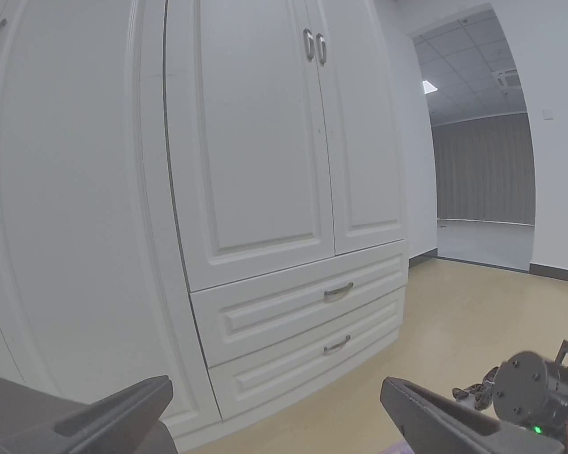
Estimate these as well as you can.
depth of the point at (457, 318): 97.3 centimetres
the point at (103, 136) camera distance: 34.3 centimetres
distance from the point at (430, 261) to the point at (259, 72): 234.9 centimetres
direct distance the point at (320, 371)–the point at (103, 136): 81.1 centimetres
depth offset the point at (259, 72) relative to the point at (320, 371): -12.2 centimetres
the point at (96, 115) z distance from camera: 33.2 centimetres
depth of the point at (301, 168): 57.6 centimetres
